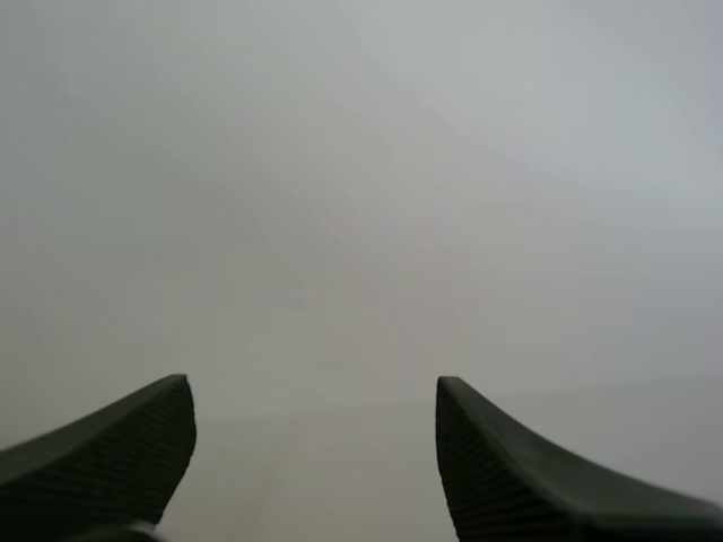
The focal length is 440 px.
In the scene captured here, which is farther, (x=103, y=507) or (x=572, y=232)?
(x=572, y=232)

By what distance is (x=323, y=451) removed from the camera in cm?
35.5

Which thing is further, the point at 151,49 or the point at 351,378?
the point at 351,378

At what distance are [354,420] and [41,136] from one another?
30.1 cm

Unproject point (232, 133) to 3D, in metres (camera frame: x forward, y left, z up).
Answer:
(0.293, 0.089, 0.095)

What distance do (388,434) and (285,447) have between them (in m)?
0.085

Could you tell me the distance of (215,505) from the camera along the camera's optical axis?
1.244 feet

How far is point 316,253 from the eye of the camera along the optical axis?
312 mm

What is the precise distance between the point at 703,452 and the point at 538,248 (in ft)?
0.701

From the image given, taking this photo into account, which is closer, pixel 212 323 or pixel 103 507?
pixel 103 507

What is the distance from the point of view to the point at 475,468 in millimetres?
84

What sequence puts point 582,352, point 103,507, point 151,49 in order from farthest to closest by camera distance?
point 582,352 > point 151,49 > point 103,507

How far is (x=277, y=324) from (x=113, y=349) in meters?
0.131

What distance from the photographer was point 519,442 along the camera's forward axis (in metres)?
0.076

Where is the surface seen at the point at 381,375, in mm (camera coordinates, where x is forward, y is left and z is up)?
(334, -13, -76)

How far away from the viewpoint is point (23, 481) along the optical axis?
0.205 feet

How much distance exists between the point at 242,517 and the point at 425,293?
0.853 feet

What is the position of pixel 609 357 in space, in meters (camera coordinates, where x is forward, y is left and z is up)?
(0.325, -0.183, -0.061)

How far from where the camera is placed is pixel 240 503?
37.7 centimetres

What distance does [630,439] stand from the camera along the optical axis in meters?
0.339

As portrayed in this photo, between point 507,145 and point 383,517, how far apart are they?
318 millimetres

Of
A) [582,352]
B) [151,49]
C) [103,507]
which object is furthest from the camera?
[582,352]

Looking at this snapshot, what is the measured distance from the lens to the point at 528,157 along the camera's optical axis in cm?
29.8
